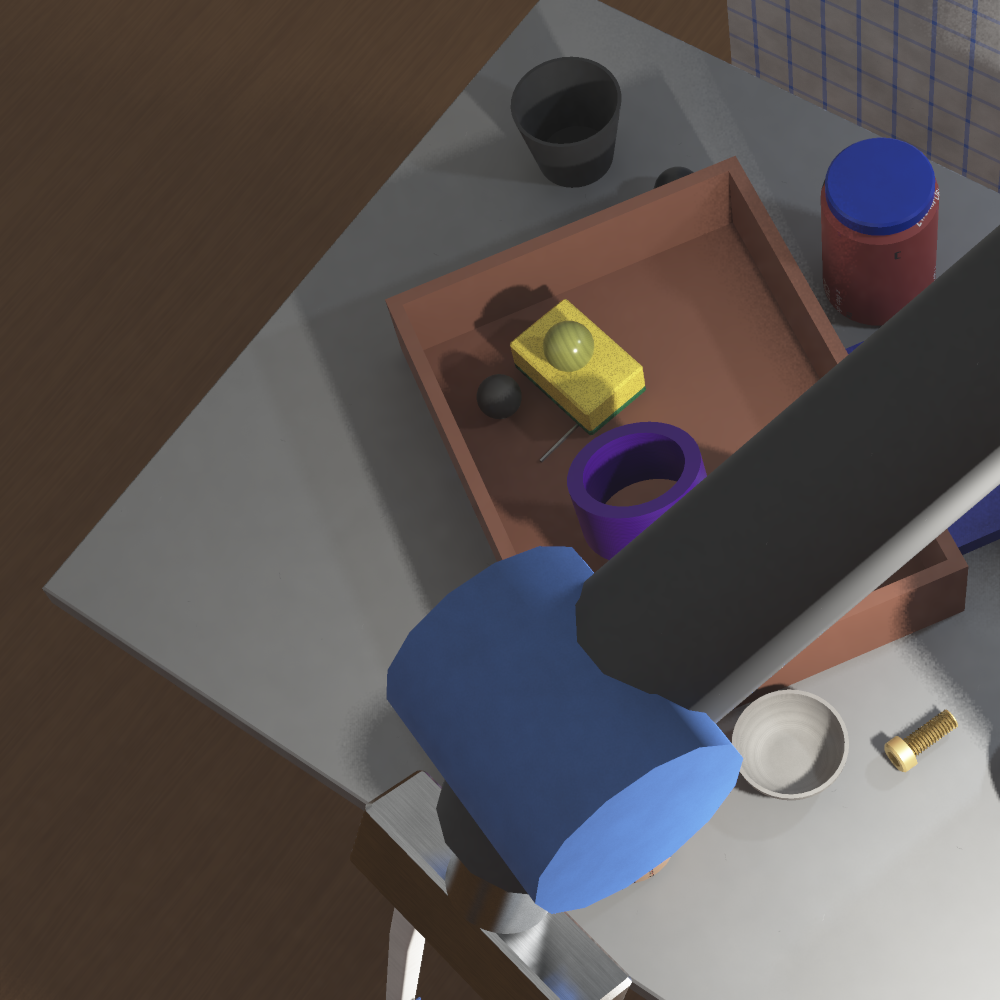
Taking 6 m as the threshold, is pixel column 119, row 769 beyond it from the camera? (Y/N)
N
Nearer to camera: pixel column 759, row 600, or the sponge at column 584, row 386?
pixel column 759, row 600
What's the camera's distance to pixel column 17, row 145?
2.9 m
